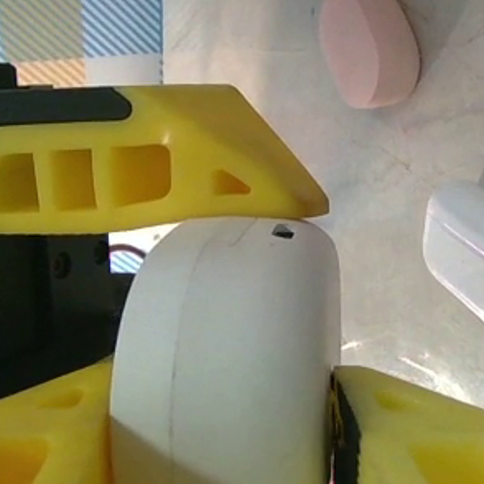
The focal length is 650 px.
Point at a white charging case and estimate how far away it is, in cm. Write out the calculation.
Pixel: (228, 341)
Endpoints: (114, 370), (328, 387)
Apparent span = √((328 - 114)² + (387 - 370)²) = 215 px
Actual span ≈ 2.6 cm
Distance = focal length × actual span / apparent span = 650 × 2.6 / 215 = 7.9 cm
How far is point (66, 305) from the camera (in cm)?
16.2
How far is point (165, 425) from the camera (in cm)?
7.4
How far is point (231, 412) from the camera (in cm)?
7.4
